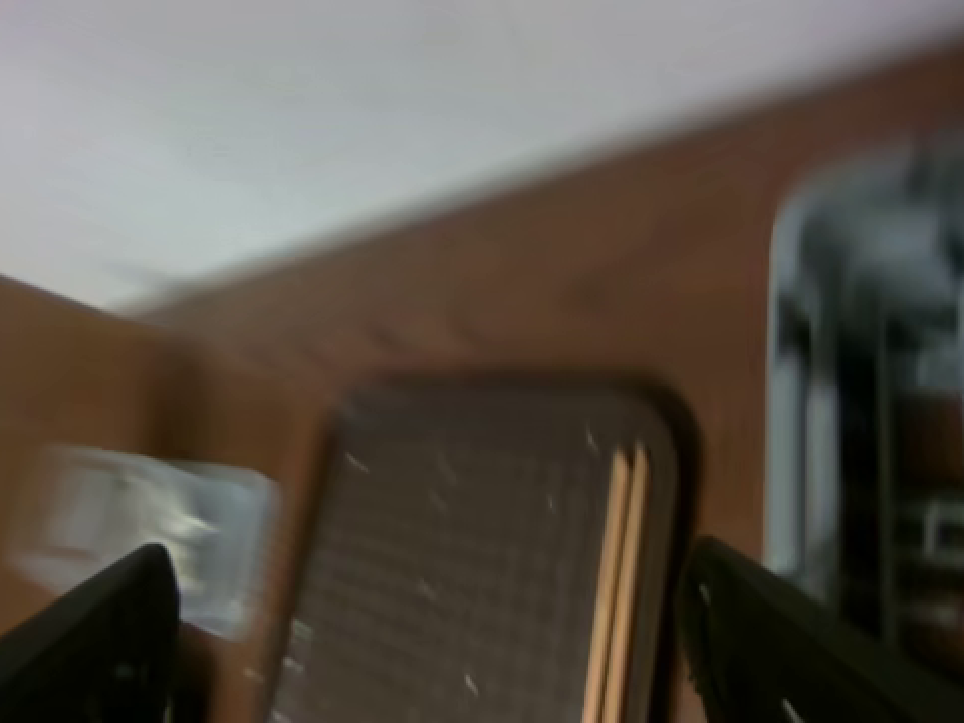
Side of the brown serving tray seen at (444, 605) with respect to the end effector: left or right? right
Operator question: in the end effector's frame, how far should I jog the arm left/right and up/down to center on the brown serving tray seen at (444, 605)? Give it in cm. right: 2 centimetres, then down: 24 centimetres
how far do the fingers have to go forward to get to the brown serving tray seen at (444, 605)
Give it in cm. 24 centimetres
